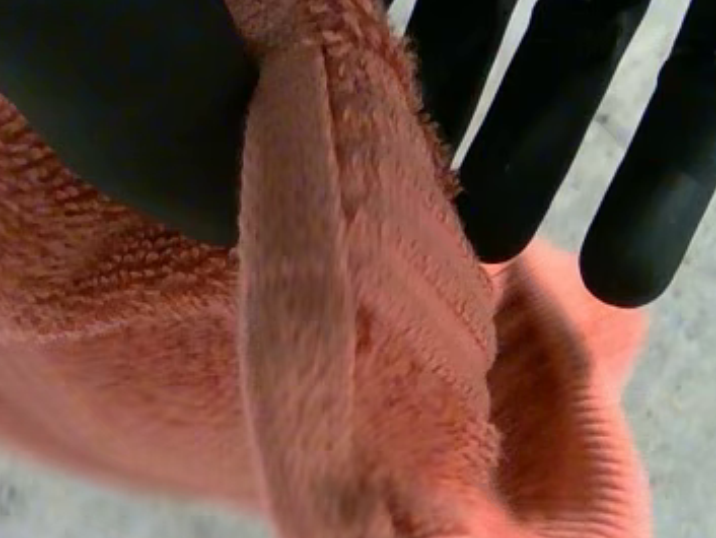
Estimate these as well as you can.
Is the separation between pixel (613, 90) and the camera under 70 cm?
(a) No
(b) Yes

b

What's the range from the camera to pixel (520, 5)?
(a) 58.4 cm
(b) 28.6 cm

a

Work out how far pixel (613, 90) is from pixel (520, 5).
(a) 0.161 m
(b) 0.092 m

b

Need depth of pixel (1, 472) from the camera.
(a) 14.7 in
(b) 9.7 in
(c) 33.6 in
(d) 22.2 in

d

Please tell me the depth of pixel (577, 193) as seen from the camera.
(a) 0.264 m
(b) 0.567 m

b

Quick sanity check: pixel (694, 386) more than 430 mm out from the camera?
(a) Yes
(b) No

a

